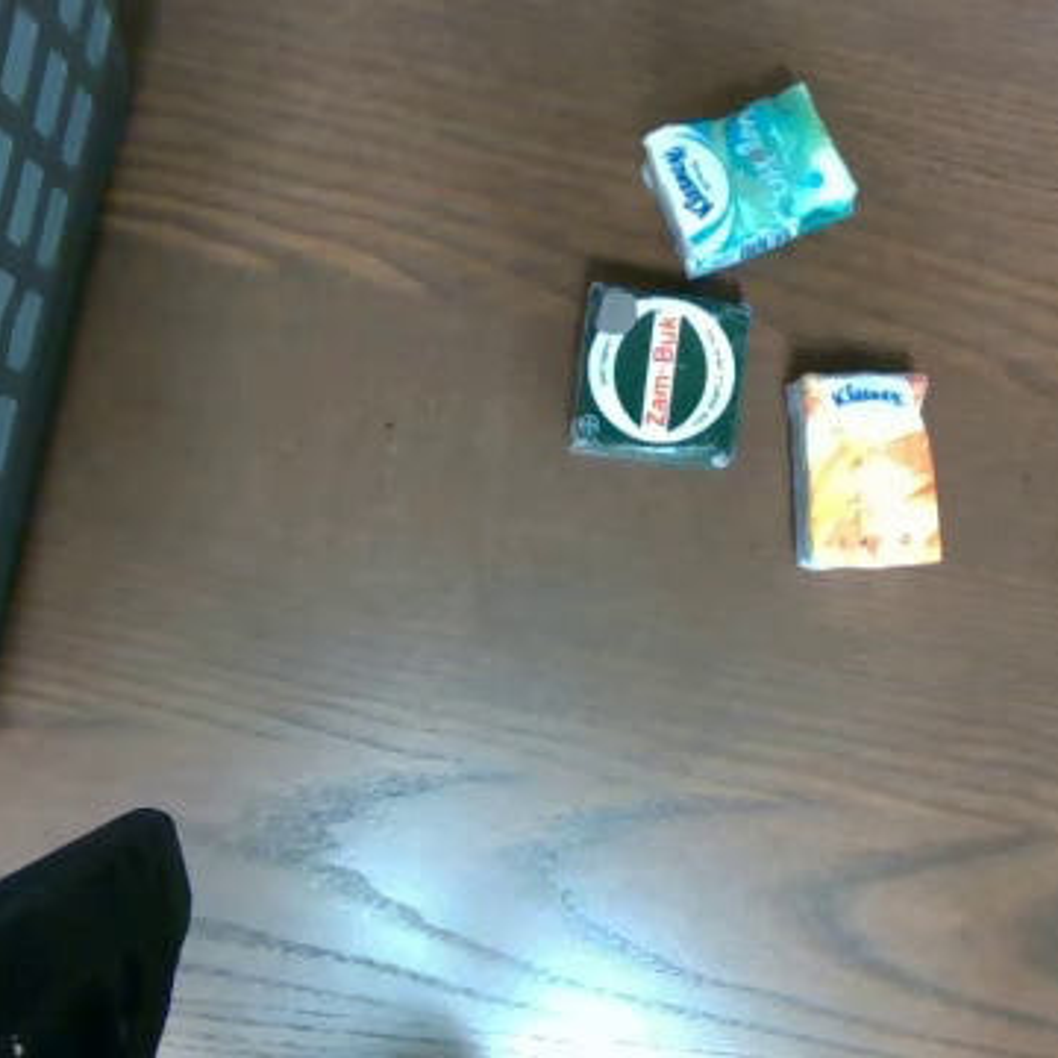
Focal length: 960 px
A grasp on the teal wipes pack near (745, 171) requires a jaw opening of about 0.07 m.
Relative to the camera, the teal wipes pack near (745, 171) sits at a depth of 0.36 m.
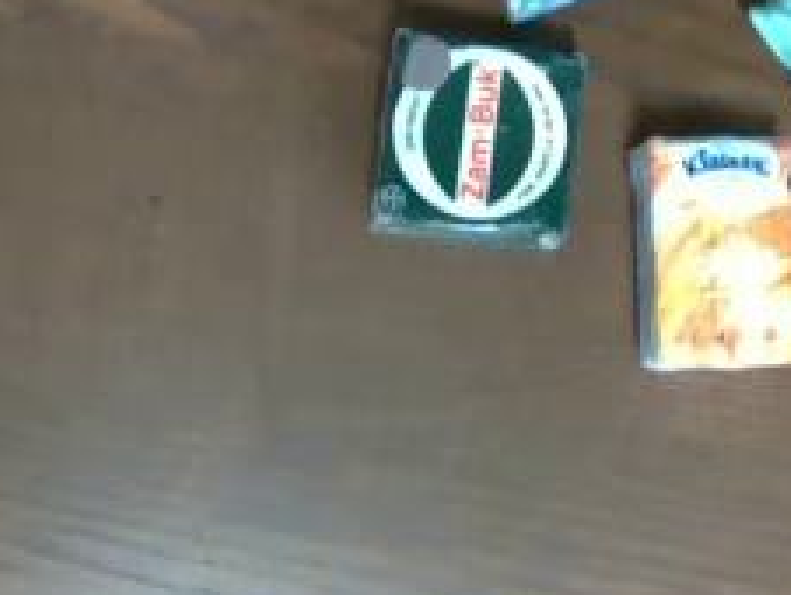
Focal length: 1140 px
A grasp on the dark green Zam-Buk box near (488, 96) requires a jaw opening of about 0.06 m.
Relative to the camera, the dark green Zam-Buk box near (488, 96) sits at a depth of 0.36 m.
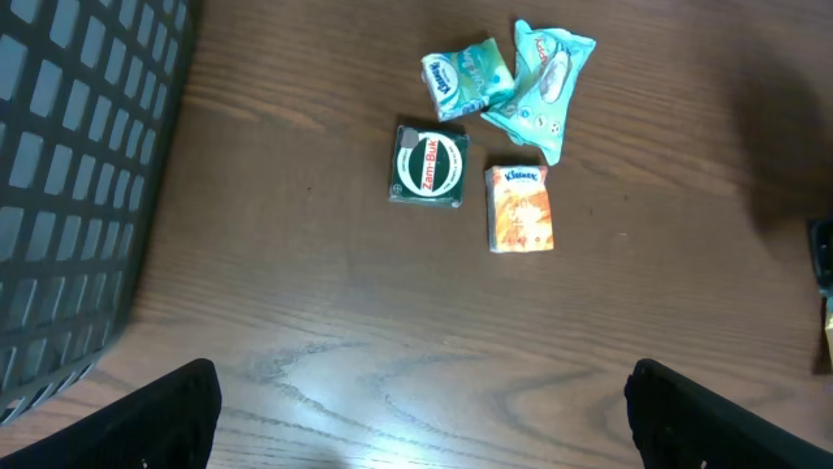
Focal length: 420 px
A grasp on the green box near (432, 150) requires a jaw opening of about 0.06 m.
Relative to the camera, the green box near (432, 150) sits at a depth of 0.36 m.
